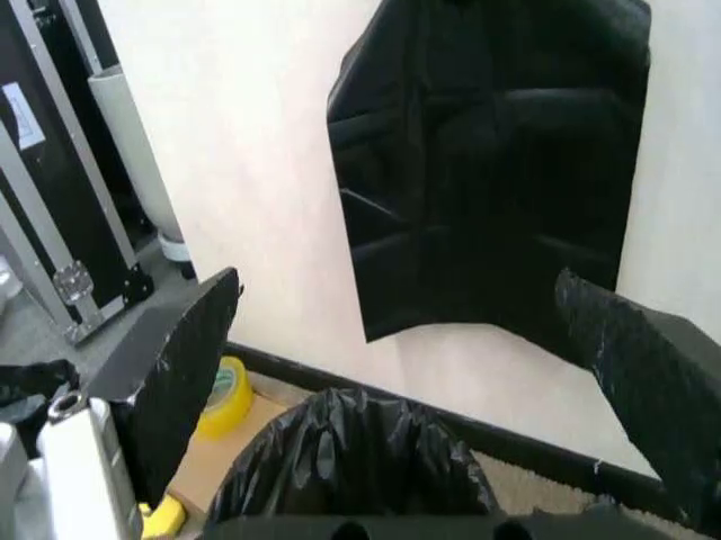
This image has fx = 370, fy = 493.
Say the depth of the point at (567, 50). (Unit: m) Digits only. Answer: 0.312
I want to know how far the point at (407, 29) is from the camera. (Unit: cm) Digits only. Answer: 36.1
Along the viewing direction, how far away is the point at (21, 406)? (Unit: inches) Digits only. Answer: 28.8
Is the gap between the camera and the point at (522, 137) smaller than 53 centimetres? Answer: Yes.
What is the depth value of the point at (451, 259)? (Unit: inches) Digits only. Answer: 18.1
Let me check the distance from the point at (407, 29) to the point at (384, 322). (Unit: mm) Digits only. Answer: 279
